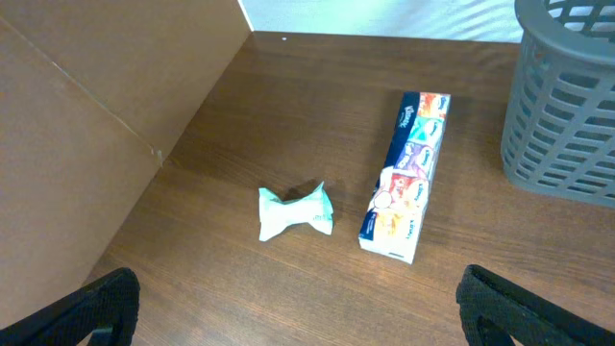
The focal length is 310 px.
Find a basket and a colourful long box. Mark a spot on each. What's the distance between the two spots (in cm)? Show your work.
Basket: at (558, 140), depth ≈ 31.0 cm
Colourful long box: at (400, 198), depth ≈ 42.4 cm
Offset across the image ≈ 14.4 cm
Depth offset = 42.4 - 31.0 = 11.4 cm
Total distance = sqrt(offset across the image^2 + depth offset^2) = sqrt(14.4^2 + 11.4^2) = 18.4 cm
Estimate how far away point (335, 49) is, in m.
0.70
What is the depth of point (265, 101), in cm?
67.5
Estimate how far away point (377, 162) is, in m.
0.53
